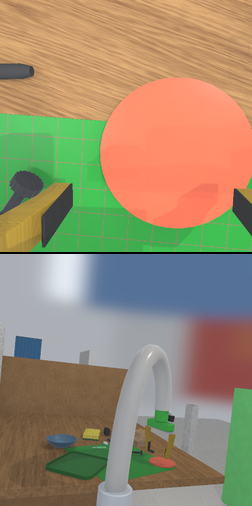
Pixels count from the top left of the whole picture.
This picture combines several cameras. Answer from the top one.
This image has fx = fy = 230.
How far forward along the tool axis does the bolt @ x=23, y=189 sit relative to the gripper's fingertips? A rough figure will do. Reply in plain English. -> 1 cm more.
hmm, the bolt @ x=23, y=189... left of my hand or right? Reply in plain English. -> The bolt @ x=23, y=189? left.
